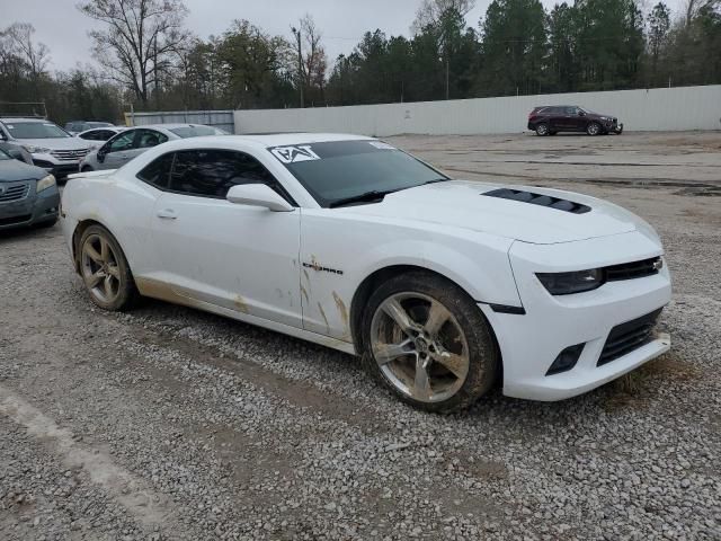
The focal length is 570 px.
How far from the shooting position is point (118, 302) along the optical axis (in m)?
4.69

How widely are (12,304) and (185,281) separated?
2146mm

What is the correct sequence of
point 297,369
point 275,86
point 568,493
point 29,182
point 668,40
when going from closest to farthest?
point 568,493 → point 297,369 → point 29,182 → point 668,40 → point 275,86

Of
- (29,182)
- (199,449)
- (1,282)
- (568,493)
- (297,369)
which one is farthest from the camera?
(29,182)

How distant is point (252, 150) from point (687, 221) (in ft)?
21.3

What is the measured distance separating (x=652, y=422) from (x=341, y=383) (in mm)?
1689

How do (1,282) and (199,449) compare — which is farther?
(1,282)

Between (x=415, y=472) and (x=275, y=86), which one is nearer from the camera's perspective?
(x=415, y=472)

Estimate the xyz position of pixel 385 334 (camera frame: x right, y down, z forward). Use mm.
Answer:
(140, 352, 3127)

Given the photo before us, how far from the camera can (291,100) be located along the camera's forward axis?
6172 cm

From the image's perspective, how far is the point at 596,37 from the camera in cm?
5294

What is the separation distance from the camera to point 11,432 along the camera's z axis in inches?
118

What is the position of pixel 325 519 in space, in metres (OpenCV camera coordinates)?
(-0.14, 1.01, 2.31)

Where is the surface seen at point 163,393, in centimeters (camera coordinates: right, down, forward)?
(-117, 74, 337)

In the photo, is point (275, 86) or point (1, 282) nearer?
point (1, 282)

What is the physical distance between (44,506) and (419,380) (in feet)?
5.96

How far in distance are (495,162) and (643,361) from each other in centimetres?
1452

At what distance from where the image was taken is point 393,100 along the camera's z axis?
62.7m

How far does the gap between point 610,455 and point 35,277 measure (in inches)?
226

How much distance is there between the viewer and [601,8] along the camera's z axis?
2124 inches

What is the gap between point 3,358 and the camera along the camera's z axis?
3.93 meters

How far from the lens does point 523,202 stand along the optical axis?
331cm

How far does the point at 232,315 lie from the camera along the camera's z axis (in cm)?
390
